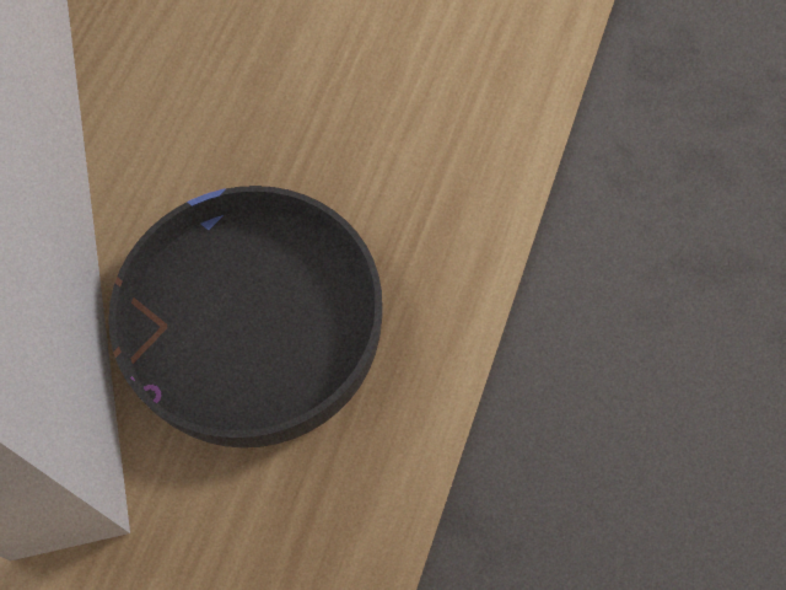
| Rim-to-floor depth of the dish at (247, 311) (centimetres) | 1 |
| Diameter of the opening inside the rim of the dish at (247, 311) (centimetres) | 7 |
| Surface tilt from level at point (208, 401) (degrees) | 0 |
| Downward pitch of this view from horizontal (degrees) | 66 |
